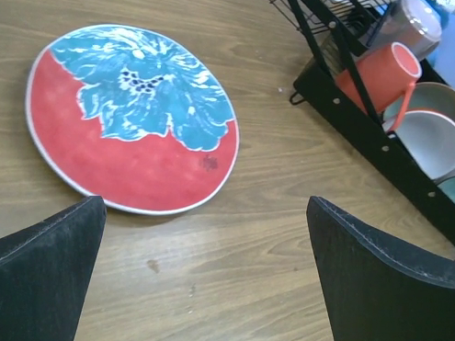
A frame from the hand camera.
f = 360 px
Which way, left or right, is the wrong direction to pan the camera to centre the plate at (130, 119)?
Answer:
right
Which way should the gripper move sideways to bump into the orange mug, left or right, from the camera's view?
Answer:
right
